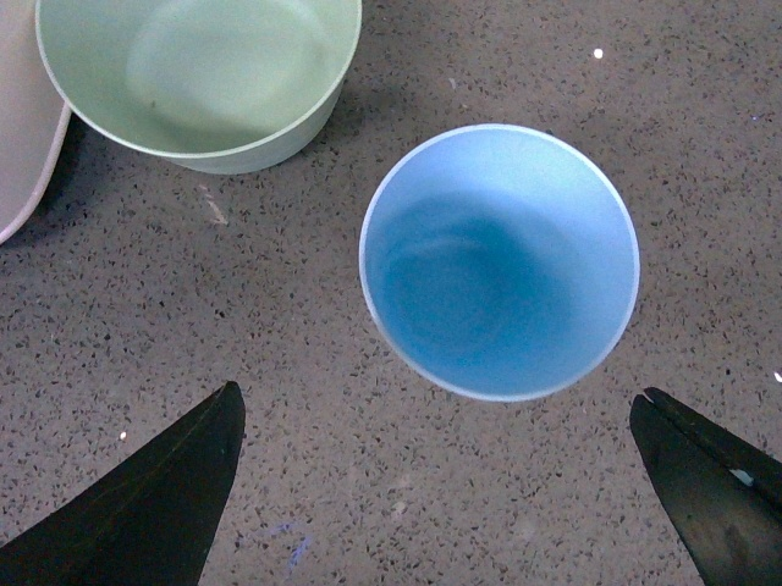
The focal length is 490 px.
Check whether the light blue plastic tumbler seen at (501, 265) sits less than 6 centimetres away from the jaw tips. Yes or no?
No.
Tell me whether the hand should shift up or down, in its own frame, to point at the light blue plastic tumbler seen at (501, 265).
Down.
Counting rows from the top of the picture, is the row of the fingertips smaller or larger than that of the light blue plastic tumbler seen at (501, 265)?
Larger.
